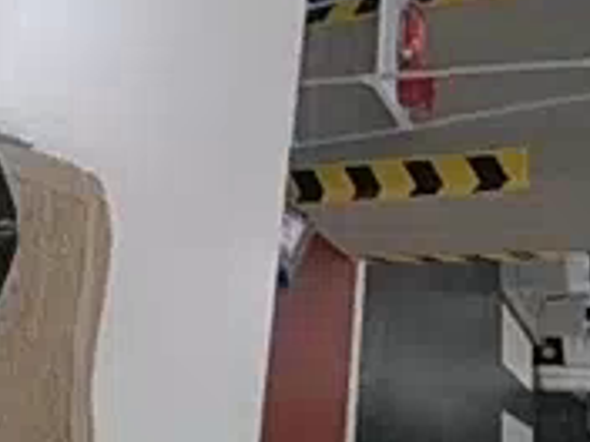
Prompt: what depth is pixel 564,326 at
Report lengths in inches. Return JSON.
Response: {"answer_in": 312.8}

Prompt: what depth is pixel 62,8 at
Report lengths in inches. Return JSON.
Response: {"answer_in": 14.0}

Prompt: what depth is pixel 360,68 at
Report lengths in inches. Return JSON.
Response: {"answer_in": 93.7}

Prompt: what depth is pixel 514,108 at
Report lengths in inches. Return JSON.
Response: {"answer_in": 78.7}

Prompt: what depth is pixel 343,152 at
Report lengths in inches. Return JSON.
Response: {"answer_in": 90.4}

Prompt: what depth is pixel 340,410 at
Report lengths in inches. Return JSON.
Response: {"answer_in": 115.2}

